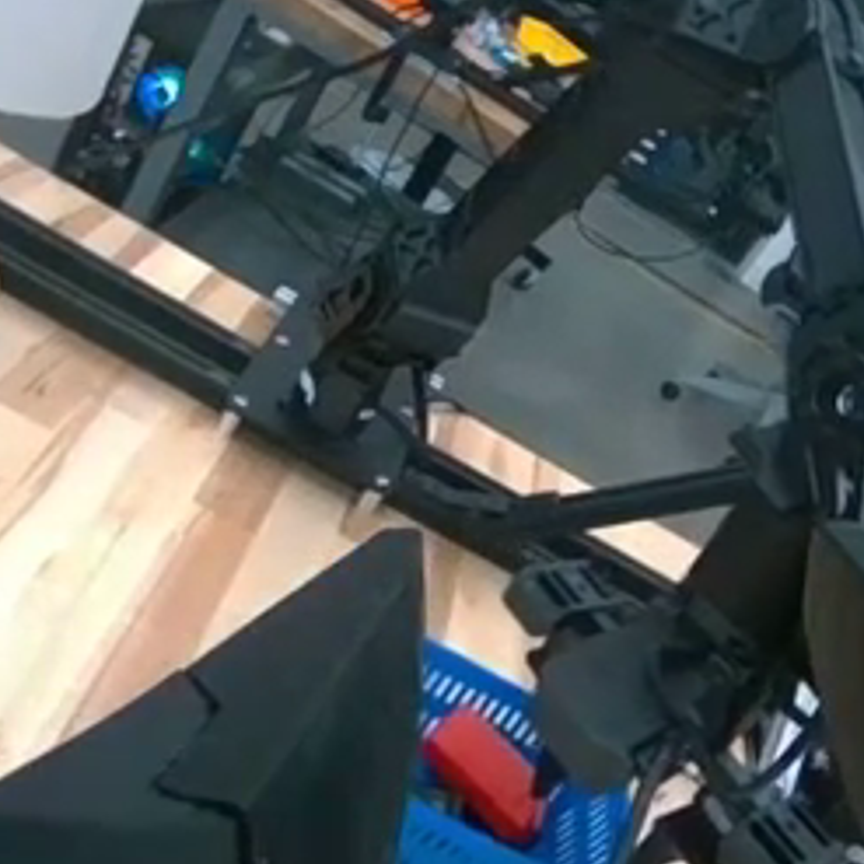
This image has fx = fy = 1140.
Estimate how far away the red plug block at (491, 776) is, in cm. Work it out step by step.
Actual size ≈ 7.3 cm
Opposite edges: (438, 723), (542, 827)
Size in the image = sqrt((542 - 438)^2 + (827 - 723)^2) = 147 px
Depth = focal length * actual size / size in the image = 1140 * 7.3 / 147 = 56.6 cm
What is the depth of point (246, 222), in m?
2.75
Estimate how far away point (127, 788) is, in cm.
5.9
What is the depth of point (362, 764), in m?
0.08
